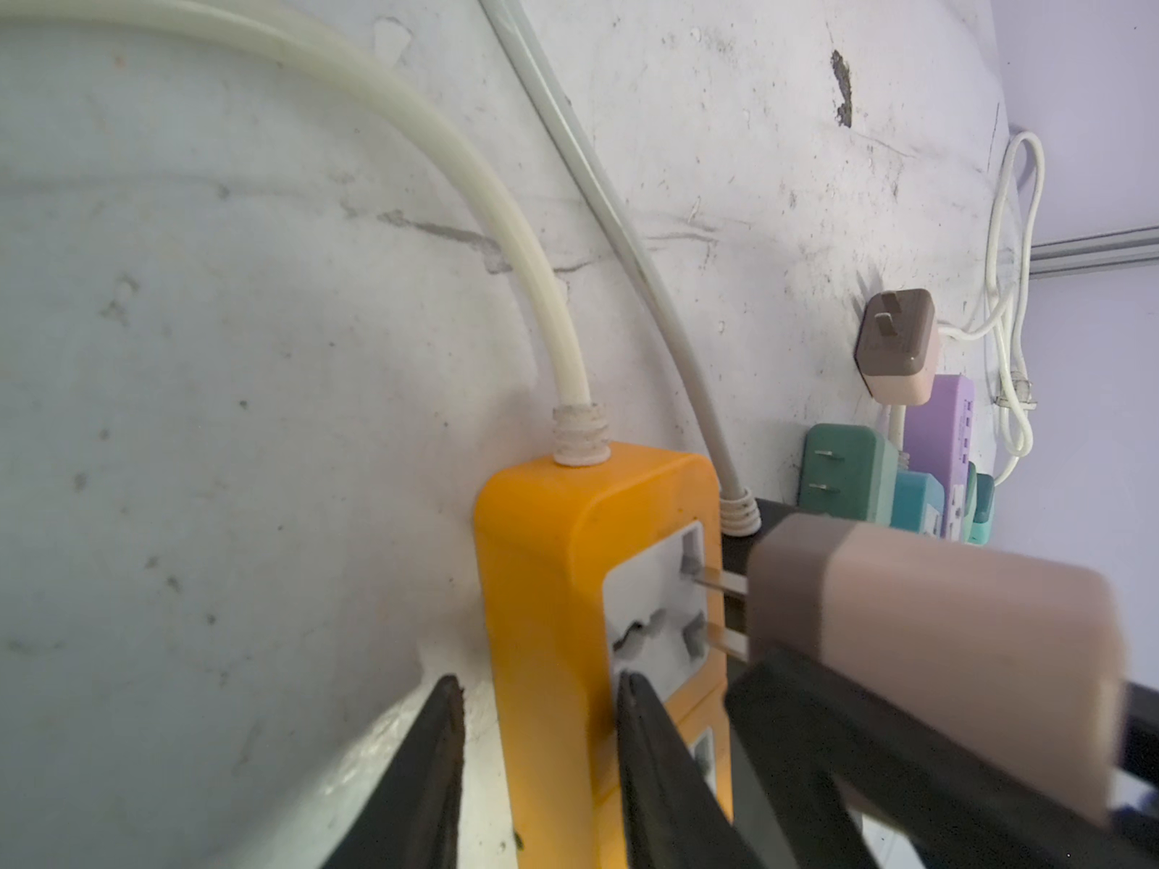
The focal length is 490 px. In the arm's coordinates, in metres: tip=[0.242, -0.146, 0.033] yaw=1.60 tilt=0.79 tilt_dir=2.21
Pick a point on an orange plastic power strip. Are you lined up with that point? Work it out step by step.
Orange plastic power strip: at (538, 542)
Where the gripper would land, going straight down: (540, 710)
Offset right in the picture ≈ -0.001 m
Offset up in the picture ≈ 0.031 m
Picture right, in the arm's axes = (cos(yaw), sin(yaw)) = (cos(1.60), sin(1.60)) = (-0.029, 1.000)
Picture up, in the arm's axes = (-sin(yaw), cos(yaw)) = (-1.000, -0.029)
Move = offset right × picture right + offset up × picture up = -0.001 × (-0.029, 1.000) + 0.031 × (-1.000, -0.029) = (-0.031, -0.002) m
Goal = tip + move = (0.242, -0.146) + (-0.031, -0.002) = (0.211, -0.148) m
Distance to move = √((-0.031)² + (-0.002)²) = 0.031 m
Lined up (within 0.02 m)? 0.031 ≥ 0.02, so no
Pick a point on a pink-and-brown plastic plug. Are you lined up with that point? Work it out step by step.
Pink-and-brown plastic plug: at (951, 639)
Where the gripper would land, going straight down: (540, 710)
Offset right in the picture ≈ 0.027 m
Offset up in the picture ≈ 0.025 m
Picture right, in the arm's axes = (cos(yaw), sin(yaw)) = (cos(1.60), sin(1.60)) = (-0.029, 1.000)
Picture up, in the arm's axes = (-sin(yaw), cos(yaw)) = (-1.000, -0.029)
Move = offset right × picture right + offset up × picture up = 0.027 × (-0.029, 1.000) + 0.025 × (-1.000, -0.029) = (-0.026, 0.026) m
Goal = tip + move = (0.242, -0.146) + (-0.026, 0.026) = (0.216, -0.120) m
Distance to move = √((-0.026)² + 0.026²) = 0.037 m
Lined up (within 0.02 m)? 0.037 ≥ 0.02, so no
